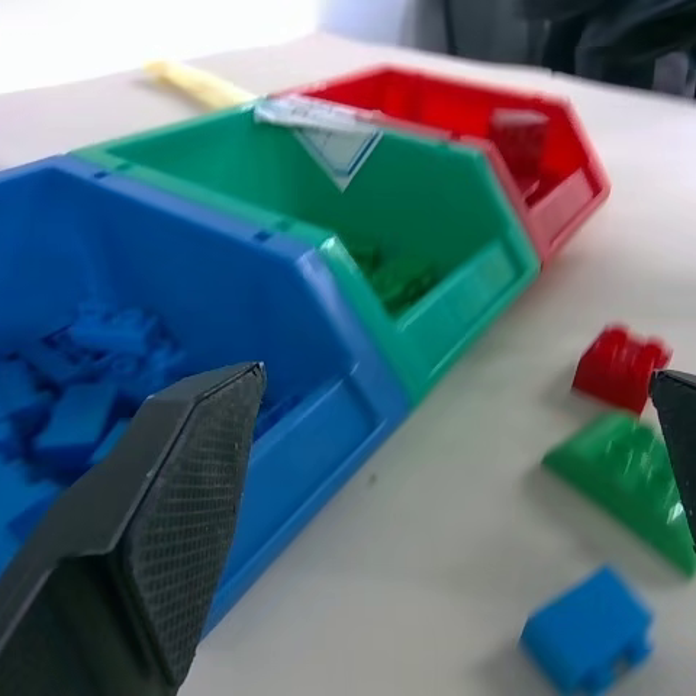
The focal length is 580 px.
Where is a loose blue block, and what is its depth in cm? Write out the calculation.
Position in the image: (585, 631)
Opposite edges: (543, 672), (637, 599)
Size in pixels = √((637 − 543)² + (672 − 599)²) = 119 px
Physical size ≈ 3.4 cm
Distance = focal length × physical size / size in pixels = 580 × 3.4 / 119 = 16.6 cm
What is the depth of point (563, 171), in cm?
37.0
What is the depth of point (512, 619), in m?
0.171
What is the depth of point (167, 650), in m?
0.064
